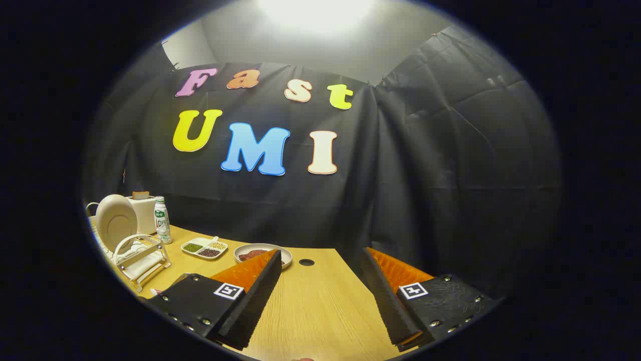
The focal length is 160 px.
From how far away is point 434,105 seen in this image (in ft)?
1.954

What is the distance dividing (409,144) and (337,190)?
500 mm

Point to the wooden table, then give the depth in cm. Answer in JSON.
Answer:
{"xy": [320, 306], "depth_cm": 27.1}

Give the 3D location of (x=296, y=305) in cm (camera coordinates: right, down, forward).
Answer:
(-6.1, 29.9, 26.6)

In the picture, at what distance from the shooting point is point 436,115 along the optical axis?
0.597 metres

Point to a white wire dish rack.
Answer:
[140, 256]

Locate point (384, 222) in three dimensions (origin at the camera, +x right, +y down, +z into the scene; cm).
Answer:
(33.0, 22.6, 84.6)

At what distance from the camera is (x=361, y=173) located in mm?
967

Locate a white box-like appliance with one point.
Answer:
(142,213)

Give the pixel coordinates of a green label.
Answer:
[161,219]

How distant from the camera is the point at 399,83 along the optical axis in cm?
81.4

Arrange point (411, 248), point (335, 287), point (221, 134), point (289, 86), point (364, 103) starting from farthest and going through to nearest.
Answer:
point (364, 103), point (289, 86), point (221, 134), point (411, 248), point (335, 287)

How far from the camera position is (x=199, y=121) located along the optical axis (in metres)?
0.699

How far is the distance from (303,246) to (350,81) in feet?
4.700

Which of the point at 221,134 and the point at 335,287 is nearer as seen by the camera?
the point at 335,287

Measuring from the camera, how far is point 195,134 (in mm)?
693

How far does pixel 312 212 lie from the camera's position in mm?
876

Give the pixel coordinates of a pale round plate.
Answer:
(116, 221)

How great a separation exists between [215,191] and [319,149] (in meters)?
0.652

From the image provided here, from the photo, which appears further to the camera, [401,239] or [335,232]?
[335,232]

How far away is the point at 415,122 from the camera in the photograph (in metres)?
0.730

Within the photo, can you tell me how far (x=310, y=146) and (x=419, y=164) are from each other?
2.020ft
